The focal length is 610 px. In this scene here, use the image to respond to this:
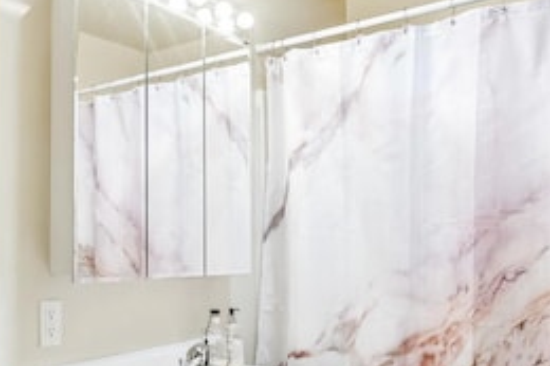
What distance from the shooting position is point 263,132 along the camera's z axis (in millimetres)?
2362

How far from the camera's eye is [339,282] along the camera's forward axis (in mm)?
2151

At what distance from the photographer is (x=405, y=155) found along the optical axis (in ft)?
6.91

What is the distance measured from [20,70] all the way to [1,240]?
42 centimetres

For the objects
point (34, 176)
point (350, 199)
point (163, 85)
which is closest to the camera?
point (34, 176)

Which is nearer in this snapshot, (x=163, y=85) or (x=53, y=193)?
(x=53, y=193)

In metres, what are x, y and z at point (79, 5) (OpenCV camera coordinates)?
(-0.51, -0.45, 1.55)

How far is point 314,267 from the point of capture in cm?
219

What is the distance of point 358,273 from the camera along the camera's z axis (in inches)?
83.7

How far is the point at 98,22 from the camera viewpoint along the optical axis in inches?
63.2

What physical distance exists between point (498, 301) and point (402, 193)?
425 millimetres

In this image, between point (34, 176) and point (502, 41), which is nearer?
point (34, 176)

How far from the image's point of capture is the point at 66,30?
1514 mm

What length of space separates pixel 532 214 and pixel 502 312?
291 millimetres

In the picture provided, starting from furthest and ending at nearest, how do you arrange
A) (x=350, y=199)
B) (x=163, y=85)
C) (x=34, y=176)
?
1. (x=350, y=199)
2. (x=163, y=85)
3. (x=34, y=176)

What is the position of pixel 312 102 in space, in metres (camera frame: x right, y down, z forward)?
(0.11, -0.27, 2.26)

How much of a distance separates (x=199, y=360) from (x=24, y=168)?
0.81 meters

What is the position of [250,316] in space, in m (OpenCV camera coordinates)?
(-0.10, 0.50, 2.26)

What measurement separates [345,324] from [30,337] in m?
1.11

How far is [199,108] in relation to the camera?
1.96 metres

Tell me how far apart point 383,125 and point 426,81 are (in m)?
0.18

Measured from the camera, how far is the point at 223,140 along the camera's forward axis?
206cm

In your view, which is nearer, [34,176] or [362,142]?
[34,176]
